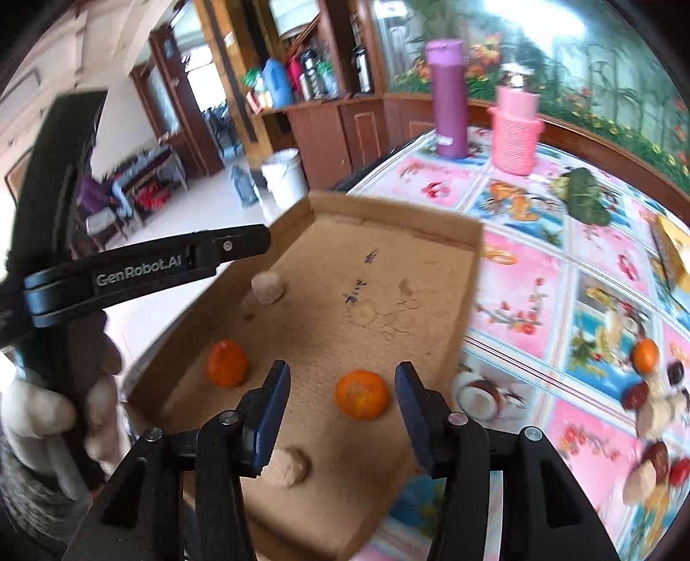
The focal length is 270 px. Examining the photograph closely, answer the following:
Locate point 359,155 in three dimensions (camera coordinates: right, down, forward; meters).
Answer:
(0.104, -0.831, 1.384)

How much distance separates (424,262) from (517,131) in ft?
0.938

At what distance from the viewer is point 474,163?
1.216 ft

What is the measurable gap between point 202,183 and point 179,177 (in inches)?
17.58

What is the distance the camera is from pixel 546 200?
27.7cm

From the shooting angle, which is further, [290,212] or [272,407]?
[290,212]

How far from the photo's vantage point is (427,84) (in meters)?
0.950

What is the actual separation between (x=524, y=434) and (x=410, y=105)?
145.4 cm

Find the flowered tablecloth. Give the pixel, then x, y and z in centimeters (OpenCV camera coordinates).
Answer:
[518, 276], at (16.8, -2.0, 21.1)

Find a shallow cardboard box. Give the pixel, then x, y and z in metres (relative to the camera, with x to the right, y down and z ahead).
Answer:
[449,233], at (0.103, -0.061, 0.234)

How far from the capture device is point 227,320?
238 mm

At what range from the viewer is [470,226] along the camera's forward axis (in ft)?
0.713

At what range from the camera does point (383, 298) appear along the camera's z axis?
22.1 centimetres

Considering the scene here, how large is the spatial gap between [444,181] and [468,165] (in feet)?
0.275

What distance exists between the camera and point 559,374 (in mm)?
145

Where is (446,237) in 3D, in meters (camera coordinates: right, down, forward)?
(0.102, -0.059, 0.239)

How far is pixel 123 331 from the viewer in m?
1.425

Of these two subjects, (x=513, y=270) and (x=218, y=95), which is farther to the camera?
(x=218, y=95)

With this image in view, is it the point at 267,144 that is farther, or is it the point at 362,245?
the point at 267,144
